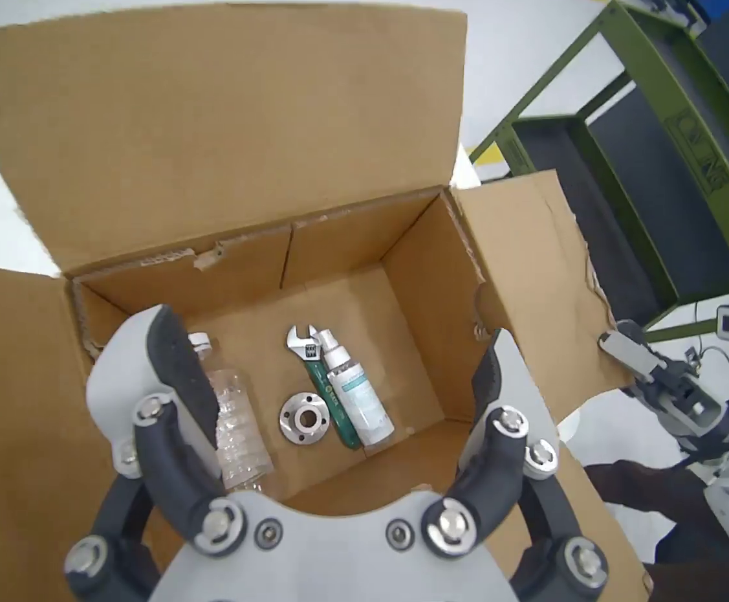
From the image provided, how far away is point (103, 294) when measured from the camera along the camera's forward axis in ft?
0.671

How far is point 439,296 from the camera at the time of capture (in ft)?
1.104

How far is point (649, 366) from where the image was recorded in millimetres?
280

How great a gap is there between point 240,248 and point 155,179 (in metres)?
0.072

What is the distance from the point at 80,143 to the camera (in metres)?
0.146

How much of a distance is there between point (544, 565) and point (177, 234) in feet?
0.751

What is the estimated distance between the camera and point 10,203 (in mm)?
295

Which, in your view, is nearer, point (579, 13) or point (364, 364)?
point (364, 364)

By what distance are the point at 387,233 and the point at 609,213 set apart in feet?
3.280

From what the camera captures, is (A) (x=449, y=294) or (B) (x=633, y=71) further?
(B) (x=633, y=71)

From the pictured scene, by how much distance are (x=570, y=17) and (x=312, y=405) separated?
3.420m

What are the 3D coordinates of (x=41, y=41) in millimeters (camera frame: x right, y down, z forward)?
(-151, -123, 121)

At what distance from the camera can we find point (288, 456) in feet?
1.055

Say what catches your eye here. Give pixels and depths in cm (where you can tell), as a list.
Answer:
- open cardboard box (213, 133): 17.7 cm
- metal flange (305, 417): 32.8 cm
- green-handled wrench (329, 400): 34.3 cm
- white spray bottle (357, 400): 32.4 cm
- clear plastic bottle (240, 424)

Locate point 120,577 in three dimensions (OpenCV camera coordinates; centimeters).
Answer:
(-5.1, 5.8, 5.4)

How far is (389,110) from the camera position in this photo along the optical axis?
0.756 feet

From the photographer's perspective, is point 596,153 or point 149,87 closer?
point 149,87

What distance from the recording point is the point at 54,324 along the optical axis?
0.514ft
